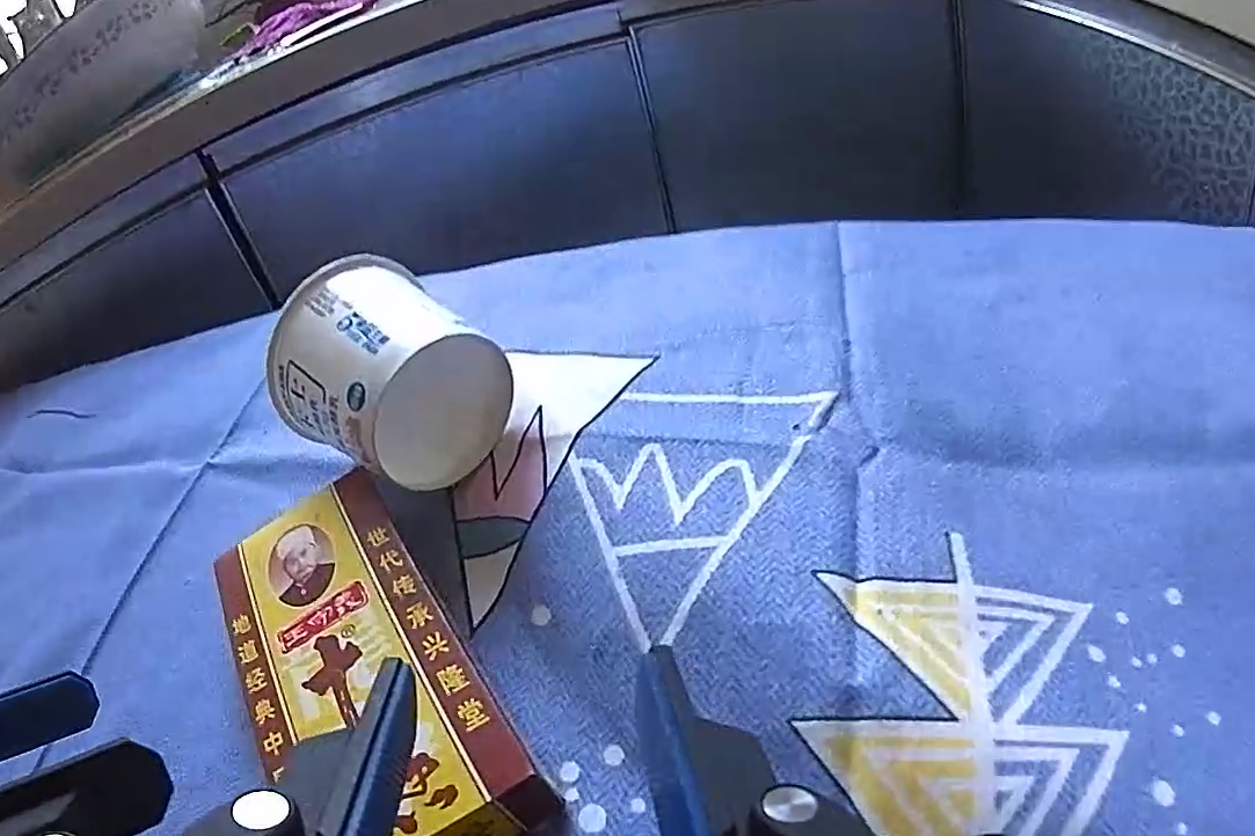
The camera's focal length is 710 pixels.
What's the white yogurt cup at x=373, y=372's width? In cm, please. The breadth of the white yogurt cup at x=373, y=372 is about 5.3 centimeters.
What's the z-distance of the white yogurt cup at x=373, y=372 from the camera? In cm, please. The scene depth at the white yogurt cup at x=373, y=372 is 19.4 centimeters.
